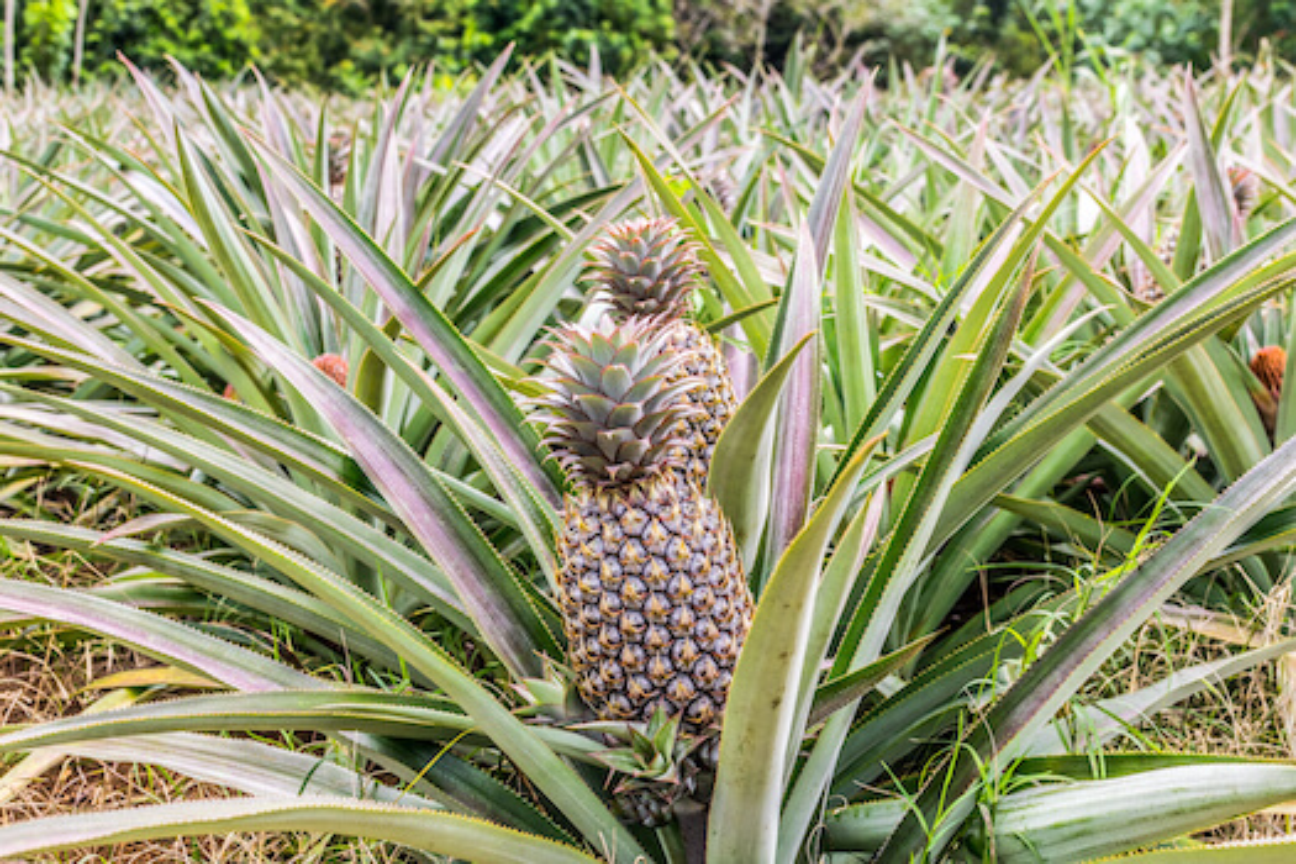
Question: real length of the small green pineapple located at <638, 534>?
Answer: Approx. 24.2 cm

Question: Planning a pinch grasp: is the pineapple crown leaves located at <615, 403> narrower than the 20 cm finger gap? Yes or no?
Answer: Yes

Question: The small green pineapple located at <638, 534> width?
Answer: Approx. 9.9 cm

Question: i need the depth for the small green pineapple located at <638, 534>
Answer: Approx. 76.0 cm

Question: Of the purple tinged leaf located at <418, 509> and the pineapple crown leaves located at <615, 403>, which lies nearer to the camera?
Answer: The pineapple crown leaves

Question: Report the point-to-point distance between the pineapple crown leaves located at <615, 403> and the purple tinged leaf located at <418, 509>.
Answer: Approx. 19.9 cm

